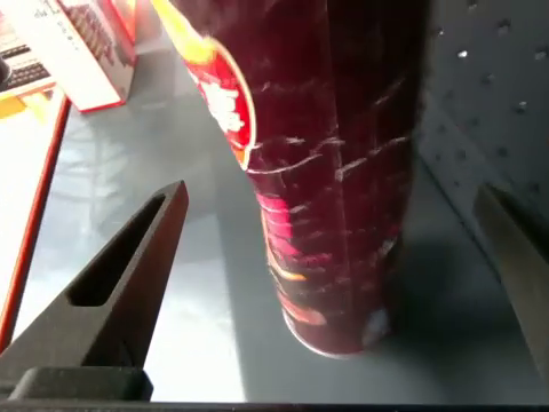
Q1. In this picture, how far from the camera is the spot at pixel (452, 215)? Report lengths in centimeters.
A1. 23.3 cm

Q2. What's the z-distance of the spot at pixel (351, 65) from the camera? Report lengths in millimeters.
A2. 70 mm

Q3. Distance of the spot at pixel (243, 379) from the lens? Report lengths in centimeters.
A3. 20.0 cm

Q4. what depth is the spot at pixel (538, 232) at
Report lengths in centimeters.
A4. 8.8 cm

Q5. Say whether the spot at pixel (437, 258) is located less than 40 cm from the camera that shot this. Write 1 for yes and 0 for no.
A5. 1

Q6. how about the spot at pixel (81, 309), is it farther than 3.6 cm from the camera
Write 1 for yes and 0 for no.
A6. 1

